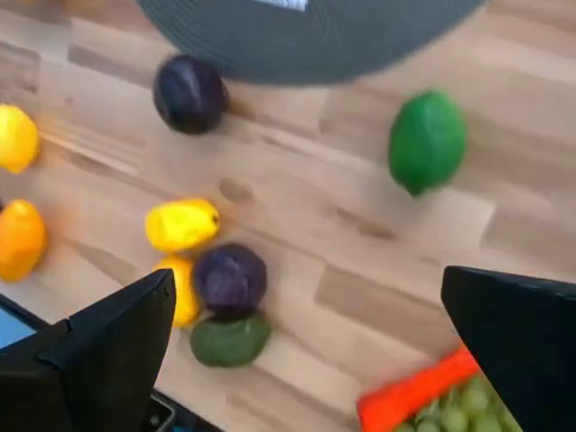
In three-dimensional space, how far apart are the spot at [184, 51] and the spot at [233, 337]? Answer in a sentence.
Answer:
Taking depth into account, the spot at [184, 51] and the spot at [233, 337] are 25.8 centimetres apart.
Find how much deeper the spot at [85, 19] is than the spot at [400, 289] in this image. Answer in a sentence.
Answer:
The spot at [85, 19] is more remote from the camera than the spot at [400, 289] by 6.1 centimetres.
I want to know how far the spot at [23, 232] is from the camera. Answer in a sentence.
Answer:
The distance from the camera to the spot at [23, 232] is 40.8 centimetres.
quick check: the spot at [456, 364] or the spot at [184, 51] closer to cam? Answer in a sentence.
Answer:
Looking at the spot at [456, 364] and the spot at [184, 51], the camera sits closer to the spot at [456, 364].
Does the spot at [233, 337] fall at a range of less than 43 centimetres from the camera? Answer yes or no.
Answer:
Yes
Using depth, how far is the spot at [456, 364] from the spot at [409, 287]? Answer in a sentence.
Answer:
Measured in 3D, the distance from the spot at [456, 364] to the spot at [409, 287] is 6.5 centimetres.
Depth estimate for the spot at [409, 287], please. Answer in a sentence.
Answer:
The range from the camera to the spot at [409, 287] is 31.4 centimetres.
